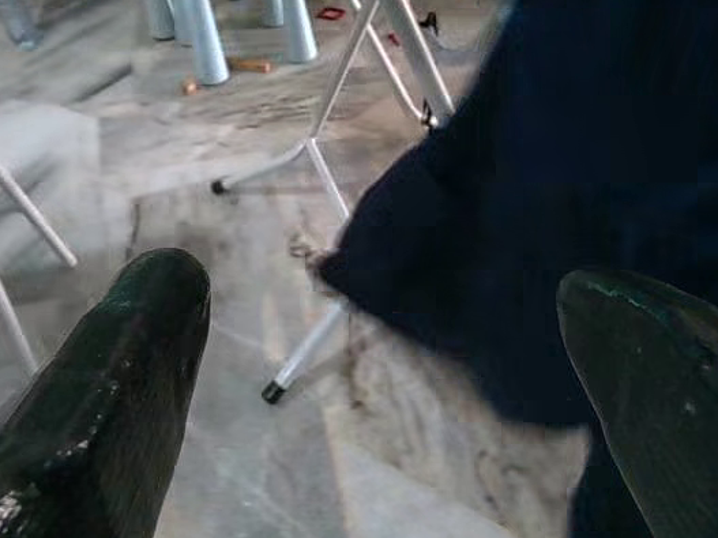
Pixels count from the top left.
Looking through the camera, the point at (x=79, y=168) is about 124 cm away.
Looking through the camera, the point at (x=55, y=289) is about 102 cm away.
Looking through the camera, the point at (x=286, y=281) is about 102 cm away.
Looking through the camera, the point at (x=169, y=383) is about 8 cm away.
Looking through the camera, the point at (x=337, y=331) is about 95 cm away.
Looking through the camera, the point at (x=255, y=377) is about 90 cm away.
